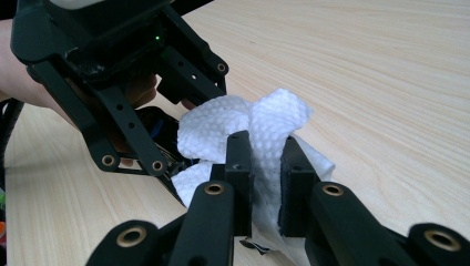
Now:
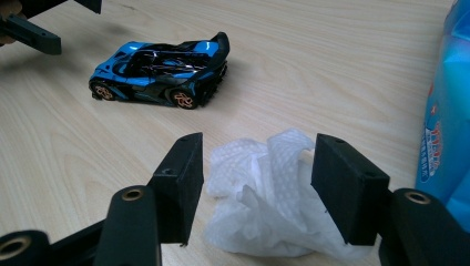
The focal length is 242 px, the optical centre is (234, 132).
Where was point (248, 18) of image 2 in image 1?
[342, 97]
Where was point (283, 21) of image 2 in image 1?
[391, 110]
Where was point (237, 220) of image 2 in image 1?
out of view
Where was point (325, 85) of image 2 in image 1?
out of view
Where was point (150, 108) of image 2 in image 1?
hidden
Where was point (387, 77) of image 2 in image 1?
out of view
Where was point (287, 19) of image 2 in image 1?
[397, 107]
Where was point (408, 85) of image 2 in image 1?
out of view
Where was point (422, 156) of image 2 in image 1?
out of view
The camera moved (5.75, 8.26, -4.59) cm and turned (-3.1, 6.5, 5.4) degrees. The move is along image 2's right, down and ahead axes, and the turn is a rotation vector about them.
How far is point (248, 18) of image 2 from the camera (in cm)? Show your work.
In image 1: (342, 97)
Lens distortion: small
Corrected for the turn = (342, 97) rotated by (3.1, -6.5, -5.4) degrees = (307, 77)
Disparity in x = 307 − 248 = 59 px
Pixels from centre = 307 − 234 = 73 px
Depth = (focal length × move right − pixels from centre × move ahead) ÷ disparity = (242 × 5.75 − 73 × (-4.59)) ÷ 59 = (1391.5 − (-335.07)) ÷ 59 = 1726.57 ÷ 59 = 29.3 cm
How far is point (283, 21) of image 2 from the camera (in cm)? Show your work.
In image 1: (391, 110)
Lens distortion: small
Corrected for the turn = (391, 110) rotated by (3.1, -6.5, -5.4) degrees = (352, 86)
Disparity in x = 352 − 283 = 69 px
Pixels from centre = 352 − 234 = 118 px
Depth = (focal length × move right − pixels from centre × move ahead) ÷ disparity = (242 × 5.75 − 118 × (-4.59)) ÷ 69 = (1391.5 − (-541.62)) ÷ 69 = 1933.12 ÷ 69 = 28.0 cm
